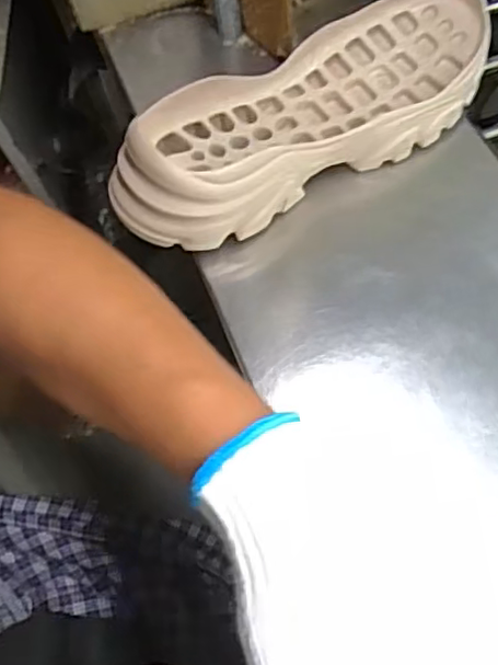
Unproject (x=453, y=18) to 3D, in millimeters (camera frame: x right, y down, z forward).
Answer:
(161, -247, 503)

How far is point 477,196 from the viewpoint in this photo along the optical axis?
0.486 meters

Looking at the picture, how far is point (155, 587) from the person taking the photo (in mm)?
499

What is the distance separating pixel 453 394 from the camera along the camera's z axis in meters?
0.415

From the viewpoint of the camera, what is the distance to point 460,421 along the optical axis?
1.337 ft

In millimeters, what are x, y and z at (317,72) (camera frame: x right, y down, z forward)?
(55, -202, 510)

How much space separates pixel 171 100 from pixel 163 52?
13.5 cm

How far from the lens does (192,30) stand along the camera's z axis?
0.568 metres

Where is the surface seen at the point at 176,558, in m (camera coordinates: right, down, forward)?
(-0.050, 0.163, 0.523)

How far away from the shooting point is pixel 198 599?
51.7cm

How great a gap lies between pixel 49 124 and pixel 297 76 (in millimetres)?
557

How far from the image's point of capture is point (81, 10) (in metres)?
0.544

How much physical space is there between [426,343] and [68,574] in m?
0.287

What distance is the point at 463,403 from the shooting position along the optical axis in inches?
16.23

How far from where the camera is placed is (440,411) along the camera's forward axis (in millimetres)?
411
